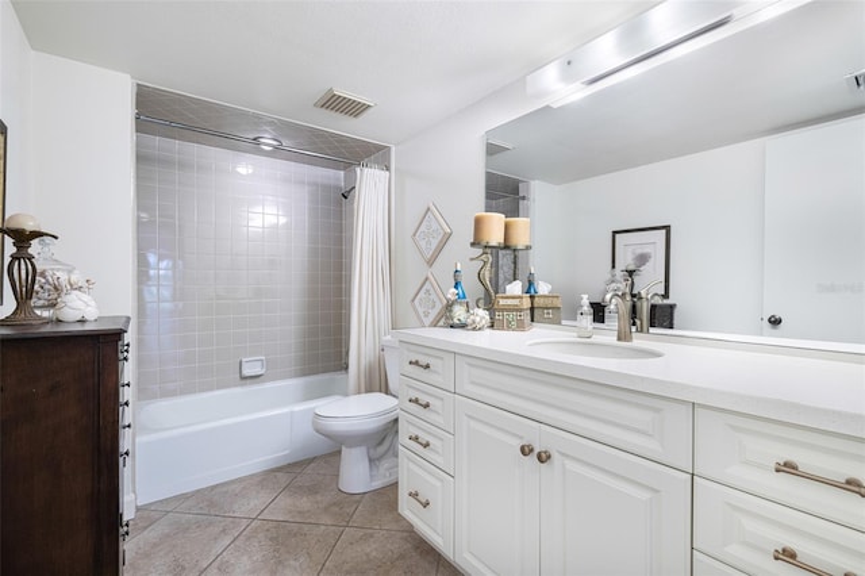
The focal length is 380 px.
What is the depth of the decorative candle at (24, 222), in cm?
106.1
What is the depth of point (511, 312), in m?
1.768
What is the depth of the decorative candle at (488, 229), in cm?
188.4
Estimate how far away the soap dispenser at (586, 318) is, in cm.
152.4
